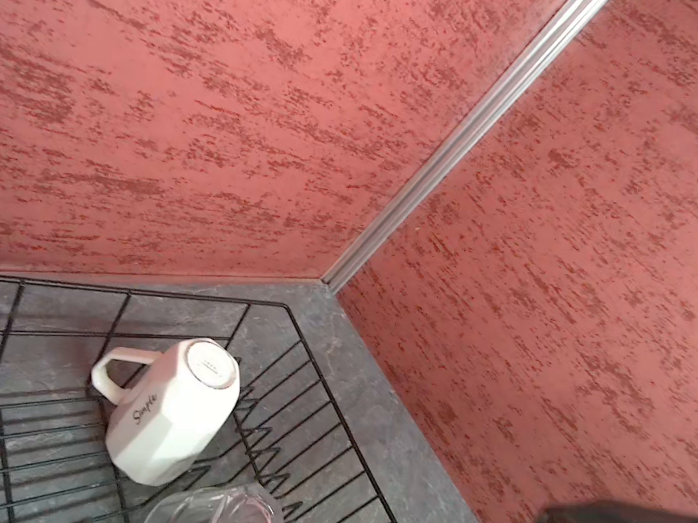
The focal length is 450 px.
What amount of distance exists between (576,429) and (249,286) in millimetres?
569

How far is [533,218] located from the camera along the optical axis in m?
0.780

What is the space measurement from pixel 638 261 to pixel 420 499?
18.35 inches

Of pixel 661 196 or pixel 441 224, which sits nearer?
pixel 661 196

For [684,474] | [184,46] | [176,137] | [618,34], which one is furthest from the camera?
[618,34]

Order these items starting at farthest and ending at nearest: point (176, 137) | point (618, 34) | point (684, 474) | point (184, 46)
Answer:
point (618, 34) > point (684, 474) > point (176, 137) > point (184, 46)

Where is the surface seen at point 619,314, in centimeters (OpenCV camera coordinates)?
(41.0, 7.9, 71.0)

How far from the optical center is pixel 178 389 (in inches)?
13.21

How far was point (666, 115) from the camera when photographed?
0.694m

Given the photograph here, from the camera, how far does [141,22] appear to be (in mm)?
360

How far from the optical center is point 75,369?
0.422 meters

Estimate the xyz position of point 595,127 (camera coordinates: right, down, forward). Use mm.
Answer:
(381, -193, 740)

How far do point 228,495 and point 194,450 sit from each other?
0.076 meters

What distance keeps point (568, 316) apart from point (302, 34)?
574 millimetres

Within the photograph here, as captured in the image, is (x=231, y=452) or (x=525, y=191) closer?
(x=231, y=452)

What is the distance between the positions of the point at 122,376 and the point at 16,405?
9.3cm

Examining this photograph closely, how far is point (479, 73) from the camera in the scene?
0.734 metres

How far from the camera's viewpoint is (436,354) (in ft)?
2.819

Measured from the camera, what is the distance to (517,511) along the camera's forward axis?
0.769 m

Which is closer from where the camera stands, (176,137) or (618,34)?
(176,137)

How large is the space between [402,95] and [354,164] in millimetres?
120

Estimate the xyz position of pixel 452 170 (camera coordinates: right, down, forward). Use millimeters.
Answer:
(188, -154, 857)

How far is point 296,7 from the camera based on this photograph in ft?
1.436
